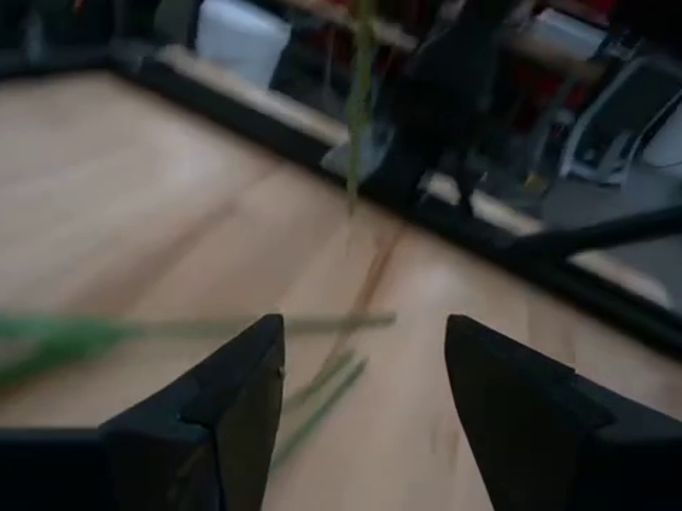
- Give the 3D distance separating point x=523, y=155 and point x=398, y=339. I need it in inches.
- approx. 105.5 inches
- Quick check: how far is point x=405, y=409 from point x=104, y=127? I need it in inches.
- approx. 14.5 inches
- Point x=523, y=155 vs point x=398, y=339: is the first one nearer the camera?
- no
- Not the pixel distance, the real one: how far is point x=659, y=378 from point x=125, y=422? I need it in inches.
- approx. 18.8 inches
